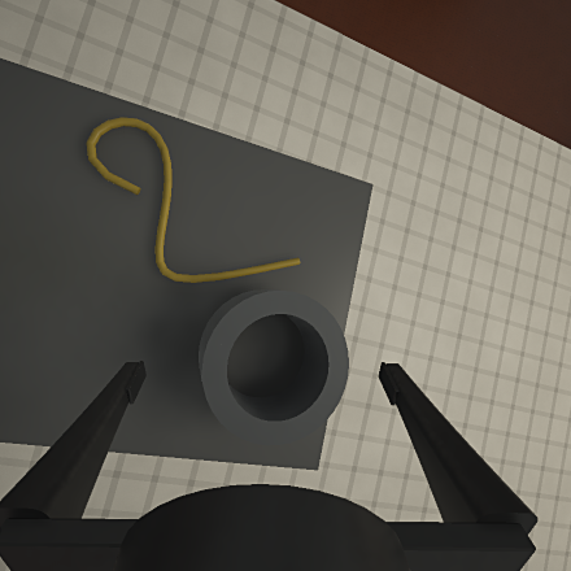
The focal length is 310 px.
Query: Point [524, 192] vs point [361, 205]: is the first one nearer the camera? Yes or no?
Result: No.
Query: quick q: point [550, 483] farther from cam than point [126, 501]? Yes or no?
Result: Yes.
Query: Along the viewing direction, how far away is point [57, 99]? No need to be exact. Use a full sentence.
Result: The distance between the lens and point [57, 99] is 21 cm.
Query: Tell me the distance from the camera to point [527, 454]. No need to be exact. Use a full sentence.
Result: The distance between the camera and point [527, 454] comes out to 37 cm.
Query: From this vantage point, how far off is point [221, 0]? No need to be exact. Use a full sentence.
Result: The distance between the camera and point [221, 0] comes out to 26 cm.
